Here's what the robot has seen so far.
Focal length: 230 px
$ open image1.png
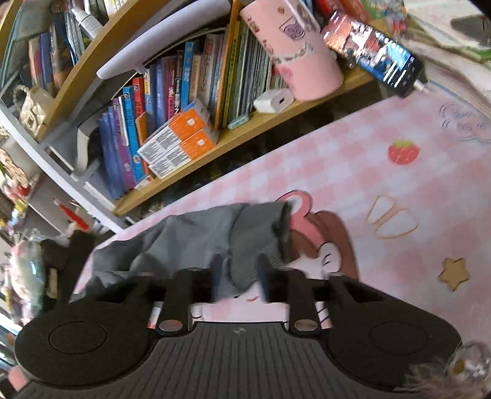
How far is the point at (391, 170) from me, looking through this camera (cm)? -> 18.6 centimetres
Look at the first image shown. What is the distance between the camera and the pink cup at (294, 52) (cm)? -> 23.8 centimetres
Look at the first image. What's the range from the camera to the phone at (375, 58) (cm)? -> 23.1 centimetres
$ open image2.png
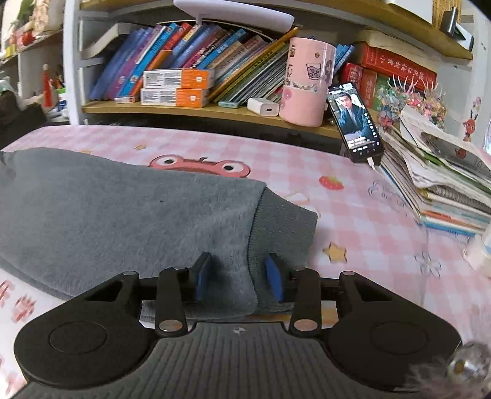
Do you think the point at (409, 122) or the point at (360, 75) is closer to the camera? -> the point at (409, 122)
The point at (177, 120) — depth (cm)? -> 49.4 centimetres
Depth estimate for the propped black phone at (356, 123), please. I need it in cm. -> 37.1 centimetres
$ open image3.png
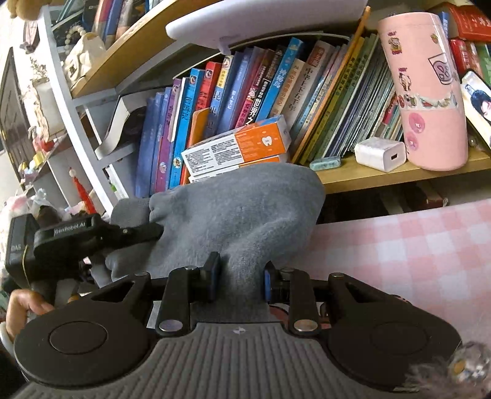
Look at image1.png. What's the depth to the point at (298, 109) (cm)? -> 31.1 centimetres
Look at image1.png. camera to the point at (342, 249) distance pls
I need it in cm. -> 17.3 centimetres
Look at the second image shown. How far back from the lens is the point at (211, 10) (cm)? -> 29.4 centimetres
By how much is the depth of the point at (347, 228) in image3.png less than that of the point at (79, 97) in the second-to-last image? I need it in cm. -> 20.5 centimetres
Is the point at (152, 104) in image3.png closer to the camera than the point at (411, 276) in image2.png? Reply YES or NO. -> NO
